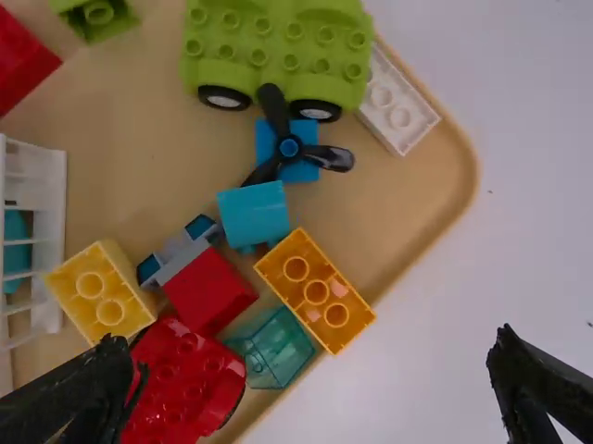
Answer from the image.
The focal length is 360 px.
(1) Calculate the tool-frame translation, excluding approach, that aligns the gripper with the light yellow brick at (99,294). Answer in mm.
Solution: Shift 100 millimetres to the left and 34 millimetres down.
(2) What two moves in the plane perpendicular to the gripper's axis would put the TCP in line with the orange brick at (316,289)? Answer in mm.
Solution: The alignment correction needed for the orange brick at (316,289) in the gripper's frame is 6 millimetres to the right and 41 millimetres down.
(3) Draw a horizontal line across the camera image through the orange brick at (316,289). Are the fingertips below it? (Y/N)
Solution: Y.
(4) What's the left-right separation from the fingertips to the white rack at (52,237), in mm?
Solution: Something like 133 millimetres to the left.
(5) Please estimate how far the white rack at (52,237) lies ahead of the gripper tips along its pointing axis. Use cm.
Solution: 9.6 centimetres in the pointing direction.
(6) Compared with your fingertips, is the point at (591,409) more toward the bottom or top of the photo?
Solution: The point at (591,409) is nearer the bottom of the photo than the fingertips.
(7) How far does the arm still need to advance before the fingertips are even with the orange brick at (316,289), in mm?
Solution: 85 millimetres along the approach axis.
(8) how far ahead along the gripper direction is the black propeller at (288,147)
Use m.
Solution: Around 0.108 metres forward.
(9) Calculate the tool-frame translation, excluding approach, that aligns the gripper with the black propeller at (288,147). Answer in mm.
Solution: The alignment correction needed for the black propeller at (288,147) in the tool frame is 8 millimetres to the left and 28 millimetres up.
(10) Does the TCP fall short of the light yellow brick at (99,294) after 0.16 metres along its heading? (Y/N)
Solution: N
